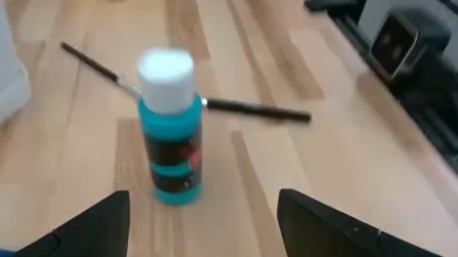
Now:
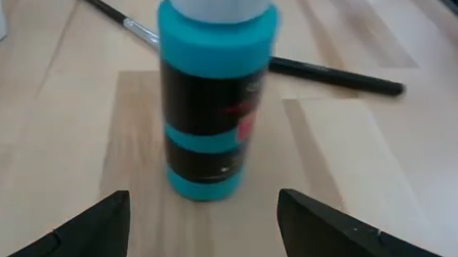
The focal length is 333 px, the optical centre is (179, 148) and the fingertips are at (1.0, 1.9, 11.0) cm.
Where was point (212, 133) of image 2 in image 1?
[175, 164]
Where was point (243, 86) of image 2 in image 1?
[187, 143]
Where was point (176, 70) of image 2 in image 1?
[150, 136]
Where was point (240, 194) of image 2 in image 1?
[201, 199]
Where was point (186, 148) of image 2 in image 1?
[162, 174]
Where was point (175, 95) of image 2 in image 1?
[152, 148]
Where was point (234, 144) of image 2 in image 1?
[189, 170]
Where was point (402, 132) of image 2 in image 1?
[309, 148]
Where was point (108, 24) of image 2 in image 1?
[105, 81]
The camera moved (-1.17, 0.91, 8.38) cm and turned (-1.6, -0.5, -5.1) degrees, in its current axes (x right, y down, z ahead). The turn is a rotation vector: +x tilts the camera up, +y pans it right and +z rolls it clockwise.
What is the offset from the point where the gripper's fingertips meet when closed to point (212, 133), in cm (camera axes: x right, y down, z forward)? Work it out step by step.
Same point in image 1: (175, 164)
Lens distortion: small
With the camera's turn undone = (175, 164) rotated by (1.6, 0.5, 5.1) degrees = (177, 154)
Shift in x = 177 - 212 = -35 px
Pixels from centre = 177 - 179 = -2 px
Depth = (focal length * move right - pixels from centre * move ahead) / shift = (333 * (-1.17) - (-2) * 8.38) / (-35) = (-389.61 - (-16.76)) / (-35) = -372.85 / (-35) = 10.7 cm
Right of the camera = (x - centre x) * depth / focal length = (212 - 179) * 10.7 / 333 = 1.1 cm
Down from the camera = (y - centre y) * depth / focal length = (133 - 148) * 10.7 / 333 = -0.5 cm
Offset = (right, down, depth) - fingertips = (1.1, -0.5, 10.7) - (1.0, 1.9, 11.0) = (0.1, -2.4, -0.3) cm
Is that point where the fingertips would close? no
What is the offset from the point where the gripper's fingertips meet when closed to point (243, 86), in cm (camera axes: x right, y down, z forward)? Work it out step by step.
Same point in image 1: (187, 143)
Lens distortion: small
With the camera's turn undone = (187, 143) rotated by (1.6, 0.5, 5.1) degrees = (191, 135)
Shift in x = 191 - 243 = -52 px
Pixels from centre = 191 - 179 = 12 px
Depth = (focal length * move right - pixels from centre * move ahead) / shift = (333 * (-1.17) - 12 * 8.38) / (-52) = (-389.61 - 100.56) / (-52) = -490.17 / (-52) = 9.4 cm
Right of the camera = (x - centre x) * depth / focal length = (243 - 179) * 9.4 / 333 = 1.8 cm
Down from the camera = (y - centre y) * depth / focal length = (86 - 148) * 9.4 / 333 = -1.8 cm
Offset = (right, down, depth) - fingertips = (1.8, -1.8, 9.4) - (1.0, 1.9, 11.0) = (0.8, -3.7, -1.6) cm
Is that point where the fingertips would close? no
